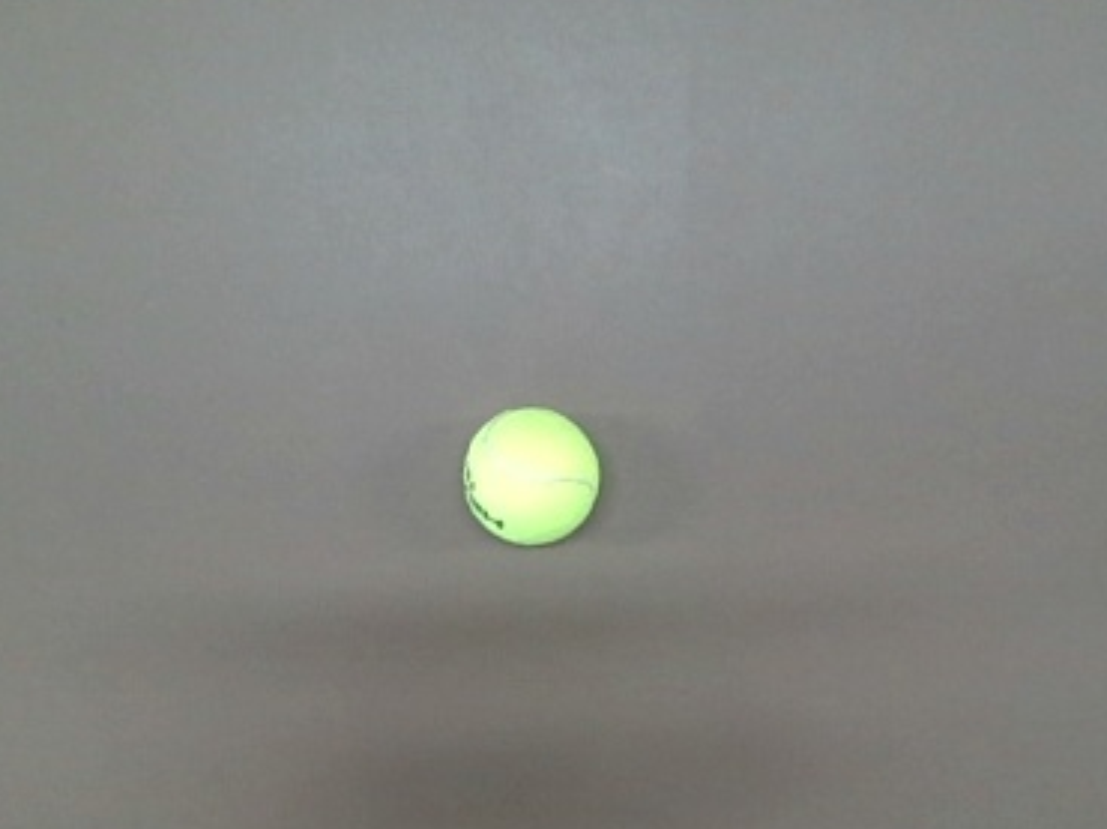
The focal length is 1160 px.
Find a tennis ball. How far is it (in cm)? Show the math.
Location: (531, 459)
Opposite edges: (532, 408), (532, 543)
Size in pixels = 543 - 408 = 135 px
Physical size ≈ 6.4 cm
Distance from the camera = focal length · physical size / size in pixels = 1160 · 6.4 / 135 = 55.0 cm
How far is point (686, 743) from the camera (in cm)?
62.1
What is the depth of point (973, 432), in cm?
58.5
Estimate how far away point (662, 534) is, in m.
0.597
